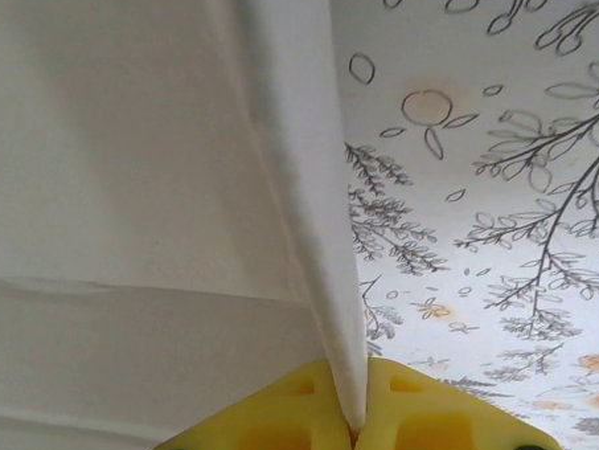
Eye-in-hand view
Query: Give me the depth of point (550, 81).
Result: I'd estimate 76 mm.
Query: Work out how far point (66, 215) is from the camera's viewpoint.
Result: Approximately 111 mm.
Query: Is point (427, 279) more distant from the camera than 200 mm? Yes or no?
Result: no
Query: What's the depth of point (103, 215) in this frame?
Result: About 109 mm from the camera.
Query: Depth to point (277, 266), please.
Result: Approximately 107 mm.
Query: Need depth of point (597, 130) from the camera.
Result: Maybe 83 mm.
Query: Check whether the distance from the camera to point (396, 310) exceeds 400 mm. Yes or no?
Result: no
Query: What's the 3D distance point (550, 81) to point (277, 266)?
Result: The distance is about 61 mm.
